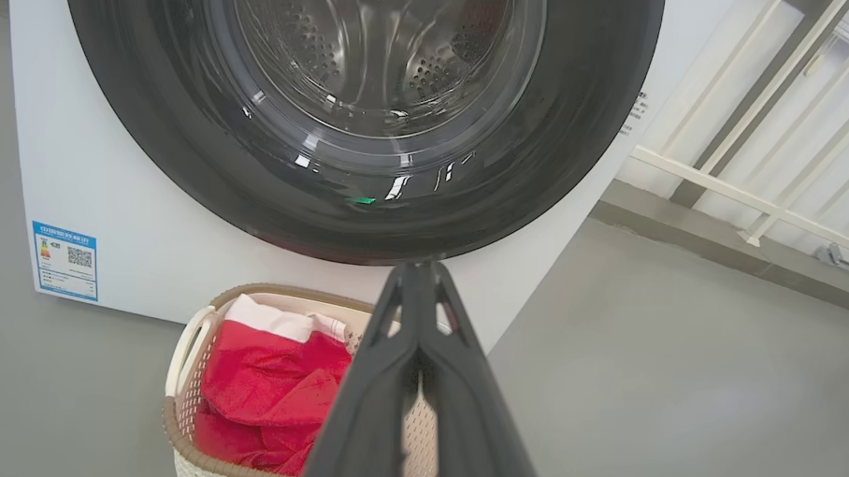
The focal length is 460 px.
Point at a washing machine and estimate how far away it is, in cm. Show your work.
Position in the image: (352, 58)
Edge pixels: (16, 107), (659, 107)
Span in pixels = 659 - 16 = 643 px
Real span ≈ 63.6 cm
Depth = focal length * real span / span in pixels = 460 * 63.6 / 643 = 45.5 cm
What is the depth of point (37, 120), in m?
0.428
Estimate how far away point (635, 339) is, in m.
1.053
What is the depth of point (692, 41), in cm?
43.5
